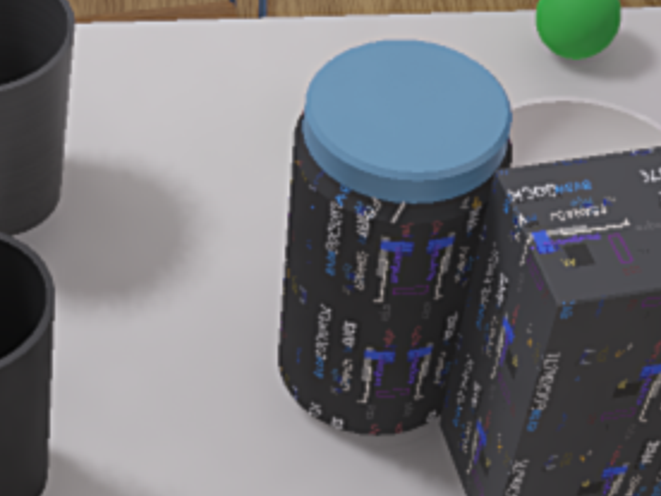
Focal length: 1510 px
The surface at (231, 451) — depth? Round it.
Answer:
0.62 m
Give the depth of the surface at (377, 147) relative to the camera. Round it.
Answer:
0.53 m
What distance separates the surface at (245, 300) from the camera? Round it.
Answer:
0.68 m
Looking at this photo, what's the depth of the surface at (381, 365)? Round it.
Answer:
0.59 m
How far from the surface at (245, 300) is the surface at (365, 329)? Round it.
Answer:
0.11 m
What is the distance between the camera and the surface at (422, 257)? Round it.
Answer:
0.55 m
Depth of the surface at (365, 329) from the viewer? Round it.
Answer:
0.58 m
